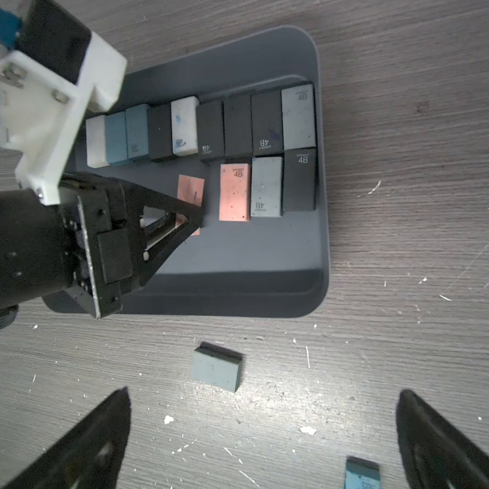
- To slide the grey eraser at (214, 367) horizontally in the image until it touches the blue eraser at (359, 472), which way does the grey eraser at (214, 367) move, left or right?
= right
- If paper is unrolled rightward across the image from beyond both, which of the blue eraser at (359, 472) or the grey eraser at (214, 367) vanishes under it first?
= the grey eraser
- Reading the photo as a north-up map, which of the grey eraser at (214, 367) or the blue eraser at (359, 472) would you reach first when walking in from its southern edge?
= the blue eraser
